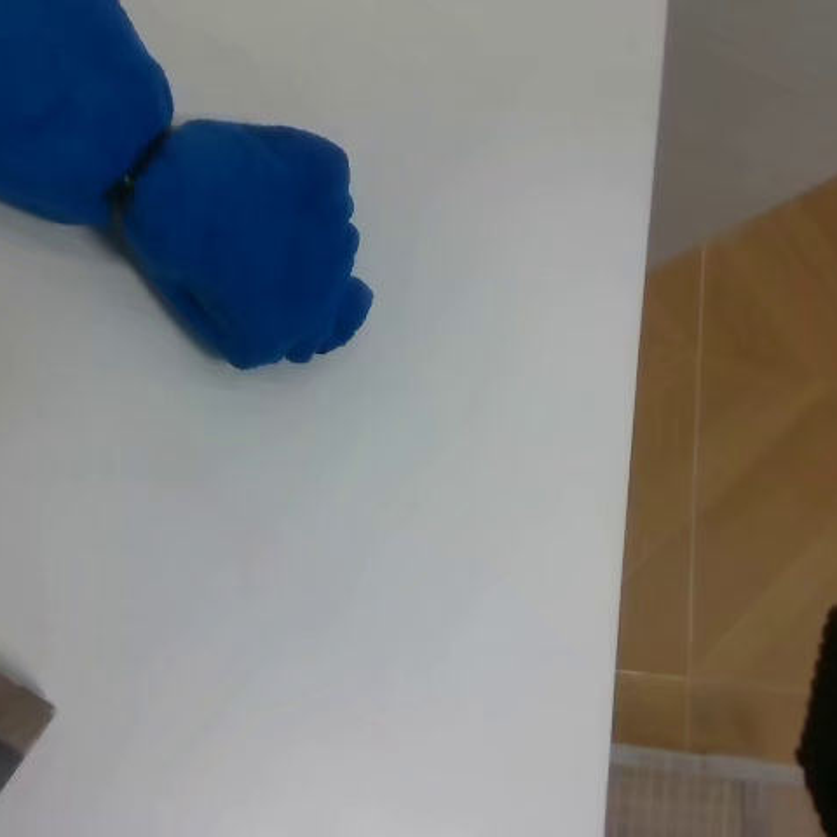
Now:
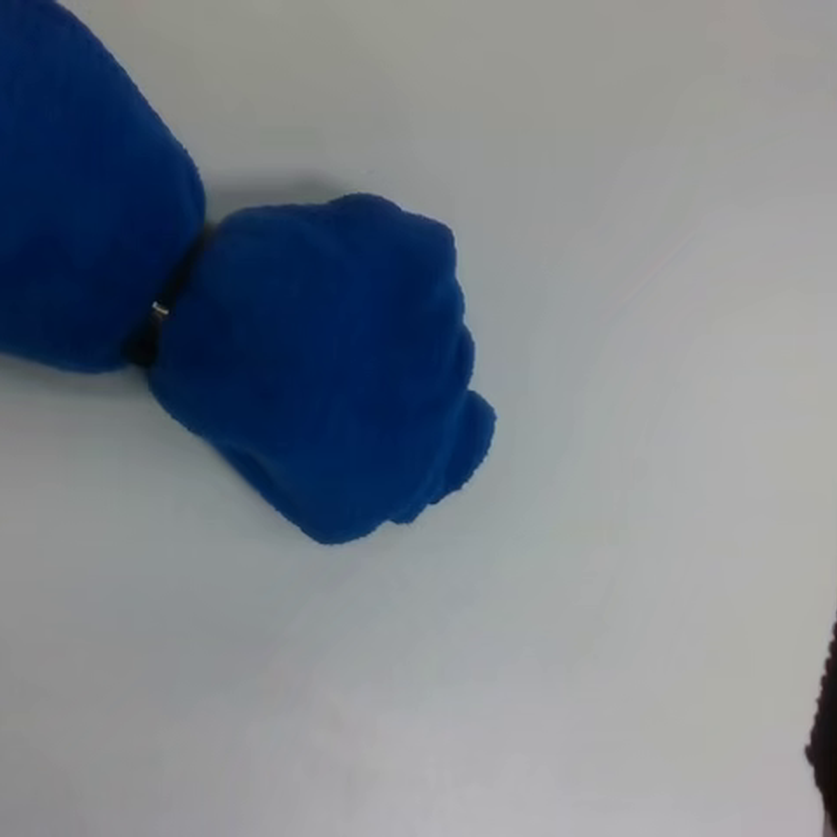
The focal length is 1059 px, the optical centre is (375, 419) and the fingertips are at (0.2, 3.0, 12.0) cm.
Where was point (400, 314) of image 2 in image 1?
[308, 201]
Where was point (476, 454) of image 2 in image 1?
[357, 318]
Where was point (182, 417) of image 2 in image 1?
[142, 256]
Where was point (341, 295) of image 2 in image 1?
[267, 180]
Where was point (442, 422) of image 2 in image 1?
[332, 283]
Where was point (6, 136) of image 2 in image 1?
[42, 37]
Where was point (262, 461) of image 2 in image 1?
[198, 295]
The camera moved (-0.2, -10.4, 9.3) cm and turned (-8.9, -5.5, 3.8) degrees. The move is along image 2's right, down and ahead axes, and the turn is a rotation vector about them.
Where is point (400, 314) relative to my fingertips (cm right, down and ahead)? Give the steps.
Match in image 1: (308, 201)
Lens distortion: small
Corrected for the turn = (308, 201) rotated by (8.9, 5.5, -3.8) degrees = (389, 25)
Shift in y = 25 - 314 = -289 px
Pixels from centre = 25 - 419 = -394 px
Depth = (focal length · move down - pixels from centre · move ahead) / shift = (1059 · (-10.4) - (-394) · 9.3) / (-289) = (-11013.6 - (-3664.2)) / (-289) = -7349.4 / (-289) = 25.4 cm
Right of the camera = (x - centre x) · depth / focal length = (400 - 375) · 25.4 / 1059 = 0.6 cm
Down from the camera = (y - centre y) · depth / focal length = (314 - 419) · 25.4 / 1059 = -2.5 cm
Offset = (right, down, depth) - fingertips = (0.6, -2.5, 25.4) - (0.2, 3.0, 12.0) = (0.4, -5.5, 13.4) cm
Between the fingers? no
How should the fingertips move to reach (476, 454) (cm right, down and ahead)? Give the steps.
Match in image 1: (357, 318)
Lens distortion: small
Corrected for the turn = (357, 318) rotated by (8.9, 5.5, -3.8) degrees = (447, 146)
Shift in y = 146 - 454 = -308 px
Pixels from centre = 146 - 419 = -273 px
Depth = (focal length · move down - pixels from centre · move ahead) / shift = (1059 · (-10.4) - (-273) · 9.3) / (-308) = (-11013.6 - (-2538.9)) / (-308) = -8474.7 / (-308) = 27.5 cm
Right of the camera = (x - centre x) · depth / focal length = (476 - 375) · 27.5 / 1059 = 2.6 cm
Down from the camera = (y - centre y) · depth / focal length = (454 - 419) · 27.5 / 1059 = 0.9 cm
Offset = (right, down, depth) - fingertips = (2.6, 0.9, 27.5) - (0.2, 3.0, 12.0) = (2.4, -2.1, 15.5) cm
Between the fingers? no
